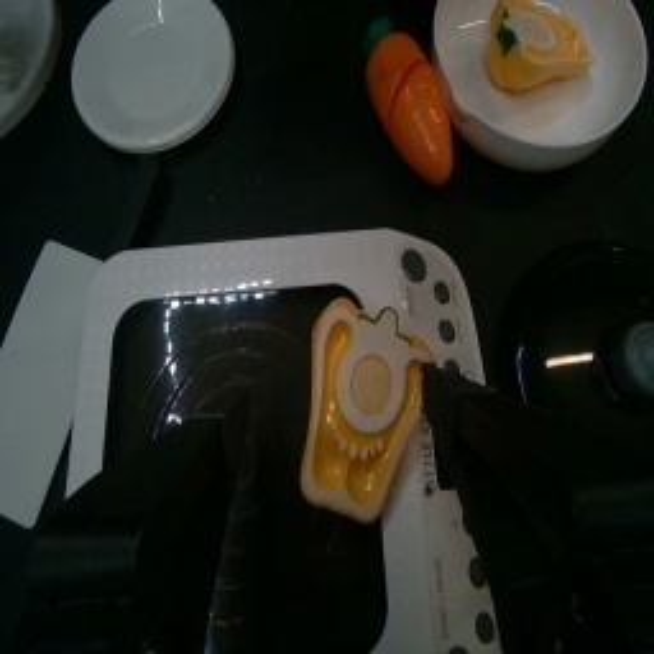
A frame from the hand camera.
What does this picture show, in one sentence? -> It shows a black gripper at a toy kitchen setup, with play food, white dishes and a toy stove on a dark surface.
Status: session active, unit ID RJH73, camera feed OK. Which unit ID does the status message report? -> RJH73
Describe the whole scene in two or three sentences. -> A black gripper reaches over a white toy stove with a black top, with half of a yellow toy bell pepper between its jaws. Behind the stove, on a dark surface, are white round plates, an orange toy carrot and a white bowl holding another yellow toy pepper piece. A shiny black round object with a knob sits to the right.
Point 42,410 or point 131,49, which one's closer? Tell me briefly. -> Point 42,410, by the look of it.
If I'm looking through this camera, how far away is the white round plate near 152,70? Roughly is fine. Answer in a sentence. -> The camera is 268 mm from the white round plate near 152,70.
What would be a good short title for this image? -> Gripper with toy pepper over play stove
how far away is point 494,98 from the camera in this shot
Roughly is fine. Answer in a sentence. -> That's 263 mm.
